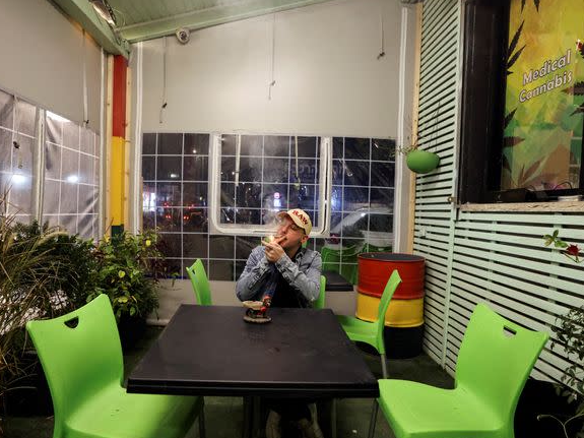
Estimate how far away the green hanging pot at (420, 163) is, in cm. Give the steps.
Edges: (405, 161), (440, 161)
Actual size ≈ 34.1 cm
Size in the image = 440 − 405 = 35 px
Focal length ≈ 370 px
Distance = focal length × actual size / size in the image = 370 × 34.1 / 35 = 360.5 cm
